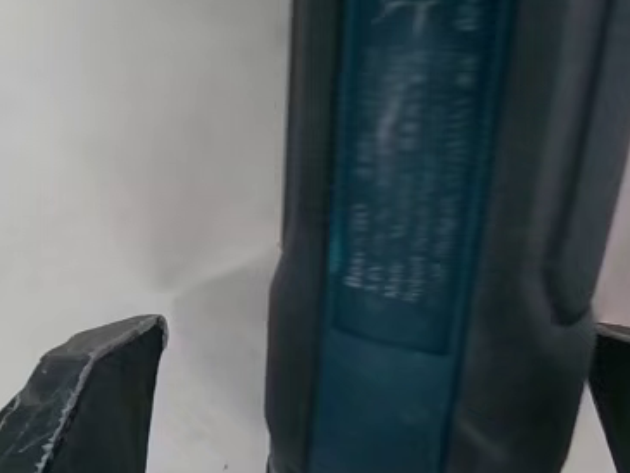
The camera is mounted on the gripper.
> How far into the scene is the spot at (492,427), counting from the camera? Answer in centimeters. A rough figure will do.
About 7 centimeters.
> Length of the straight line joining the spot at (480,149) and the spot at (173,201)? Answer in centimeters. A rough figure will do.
Around 5 centimeters, point to point.
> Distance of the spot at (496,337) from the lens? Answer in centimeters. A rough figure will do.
Maybe 7 centimeters.
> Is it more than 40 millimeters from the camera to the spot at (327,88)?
yes
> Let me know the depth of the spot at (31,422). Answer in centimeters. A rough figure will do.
Maybe 7 centimeters.
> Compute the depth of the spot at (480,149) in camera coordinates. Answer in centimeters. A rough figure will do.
The depth is 6 centimeters.
